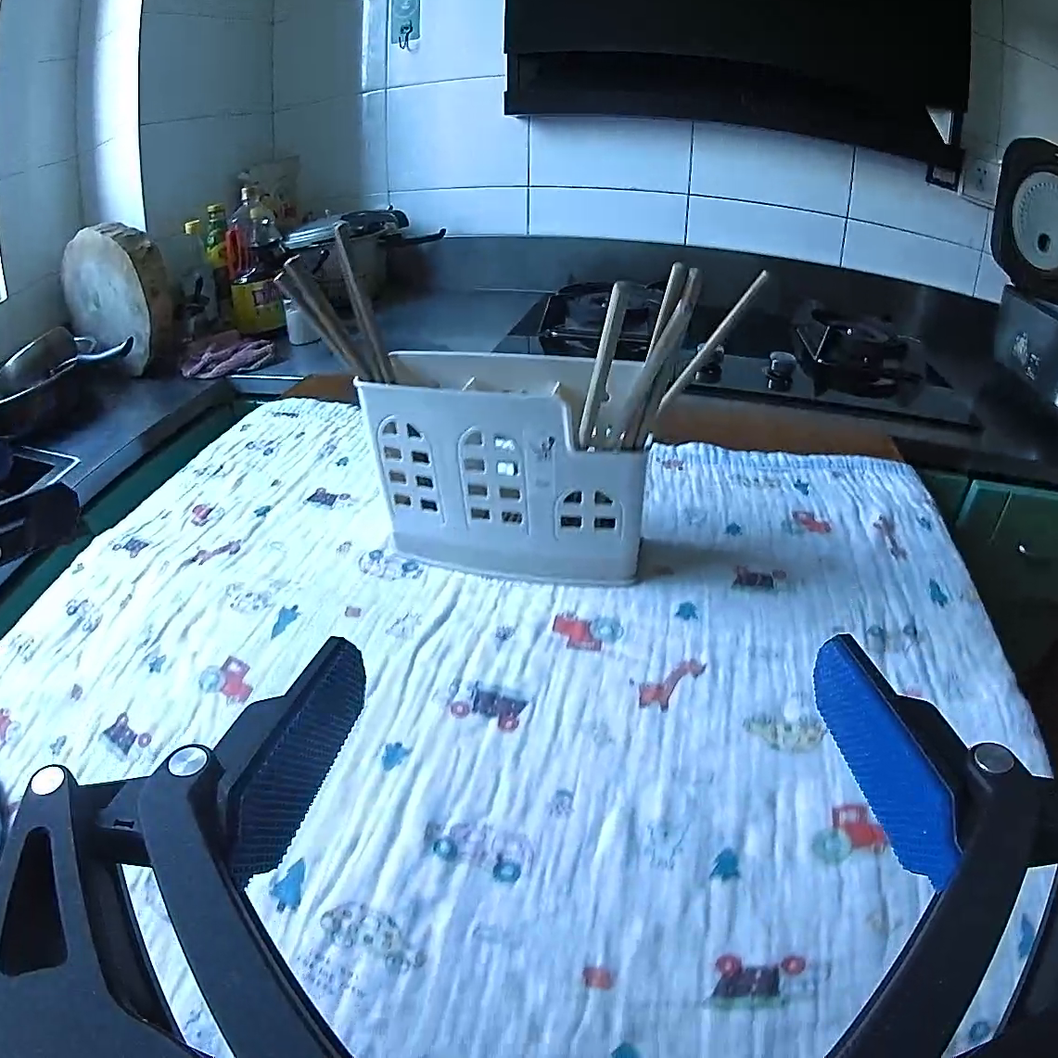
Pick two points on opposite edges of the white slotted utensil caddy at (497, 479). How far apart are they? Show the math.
Physical span ~ 15.6 cm
Opposite edges: (491, 574), (505, 355)
Apparent span = sqrt((505 - 491)**2 + (574 - 355)**2) = 219 px
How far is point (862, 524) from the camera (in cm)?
46.8
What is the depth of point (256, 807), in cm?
6.1
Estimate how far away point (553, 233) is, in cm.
112.3
